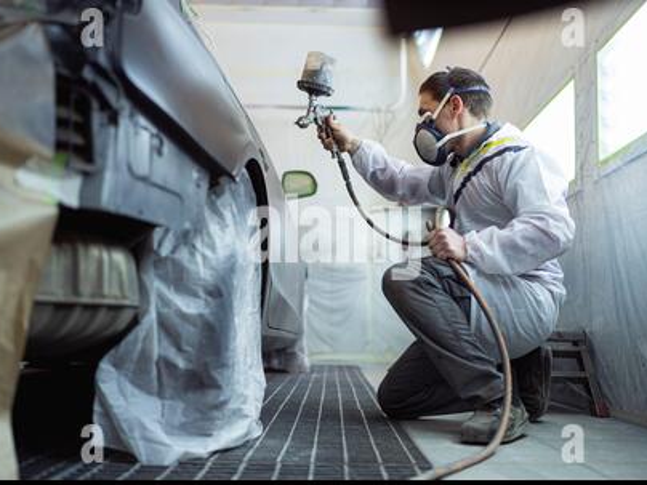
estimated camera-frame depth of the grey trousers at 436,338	264.9 cm
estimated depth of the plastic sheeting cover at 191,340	219.6 cm
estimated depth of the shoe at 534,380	288.5 cm
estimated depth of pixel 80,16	185.8 cm
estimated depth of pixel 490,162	276.1 cm
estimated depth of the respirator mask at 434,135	283.4 cm
